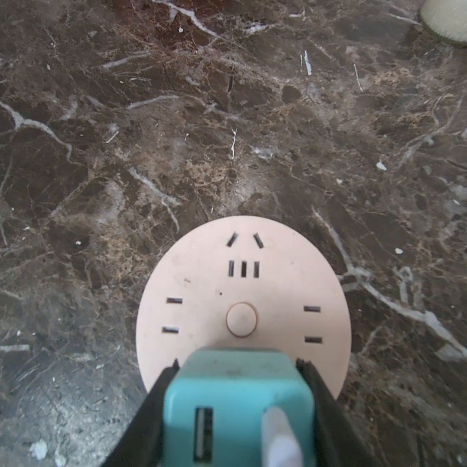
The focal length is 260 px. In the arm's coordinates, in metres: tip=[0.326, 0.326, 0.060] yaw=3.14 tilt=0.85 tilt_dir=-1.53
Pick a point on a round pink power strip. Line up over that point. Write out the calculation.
Round pink power strip: at (243, 286)
Where the gripper would land: (239, 381)
Error right in the picture ~ 0.000 m
Error up in the picture ~ 0.036 m
Picture right, in the arm's axes = (cos(yaw), sin(yaw)) = (cos(3.14), sin(3.14)) = (-1.000, 0.002)
Picture up, in the arm's axes = (-sin(yaw), cos(yaw)) = (-0.002, -1.000)
Move = error right * picture right + error up * picture up = 0.000 * (-1.000, 0.002) + 0.036 * (-0.002, -1.000) = (0.000, -0.036) m
New position = tip + move = (0.326, 0.326) + (0.000, -0.036) = (0.326, 0.290) m
Distance to move = sqrt(0.000**2 + (-0.036)**2) = 0.036 m
Already lined up (within 0.02 m)? 0.036 >= 0.02, so no
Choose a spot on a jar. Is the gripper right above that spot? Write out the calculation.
Jar: at (463, 21)
Where the gripper would land: (239, 381)
Error right in the picture ~ 0.171 m
Error up in the picture ~ 0.229 m
Picture right, in the arm's axes = (cos(yaw), sin(yaw)) = (cos(3.14), sin(3.14)) = (-1.000, 0.002)
Picture up, in the arm's axes = (-sin(yaw), cos(yaw)) = (-0.002, -1.000)
Move = error right * picture right + error up * picture up = 0.171 * (-1.000, 0.002) + 0.229 * (-0.002, -1.000) = (-0.171, -0.229) m
New position = tip + move = (0.326, 0.326) + (-0.171, -0.229) = (0.155, 0.097) m
Distance to move = sqrt((-0.171)**2 + (-0.229)**2) = 0.286 m
Lined up (within 0.02 m)? 0.286 >= 0.02, so no
